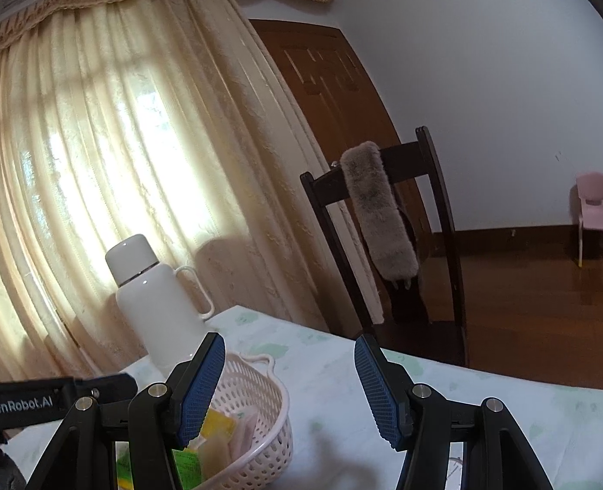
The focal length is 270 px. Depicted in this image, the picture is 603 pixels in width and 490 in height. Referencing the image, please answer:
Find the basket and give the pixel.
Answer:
(270, 433)

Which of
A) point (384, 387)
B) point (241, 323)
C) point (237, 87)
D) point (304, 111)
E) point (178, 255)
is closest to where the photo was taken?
point (384, 387)

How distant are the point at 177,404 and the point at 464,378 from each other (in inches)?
8.86

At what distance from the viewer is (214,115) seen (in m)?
1.00

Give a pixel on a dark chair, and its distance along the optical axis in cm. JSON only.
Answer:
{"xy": [451, 245], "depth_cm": 59.2}

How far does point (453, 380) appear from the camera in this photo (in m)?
0.18

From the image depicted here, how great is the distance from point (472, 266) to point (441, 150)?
0.89 m

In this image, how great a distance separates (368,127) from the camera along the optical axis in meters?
1.76

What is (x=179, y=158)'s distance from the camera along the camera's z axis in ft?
3.13

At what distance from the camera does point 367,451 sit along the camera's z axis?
15.4 cm

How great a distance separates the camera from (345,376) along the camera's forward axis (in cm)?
25.3

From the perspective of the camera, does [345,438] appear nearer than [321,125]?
Yes

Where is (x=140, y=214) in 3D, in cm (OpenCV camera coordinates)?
(-58.6, -12.4, 84.8)

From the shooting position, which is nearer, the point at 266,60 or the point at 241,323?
the point at 241,323

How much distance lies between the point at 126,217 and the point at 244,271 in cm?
53.4

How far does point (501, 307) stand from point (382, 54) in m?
1.98

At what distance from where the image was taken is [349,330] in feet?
4.23

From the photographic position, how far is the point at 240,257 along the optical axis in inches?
42.99

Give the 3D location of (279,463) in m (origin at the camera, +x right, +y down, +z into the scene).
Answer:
(-0.013, 0.150, 0.138)
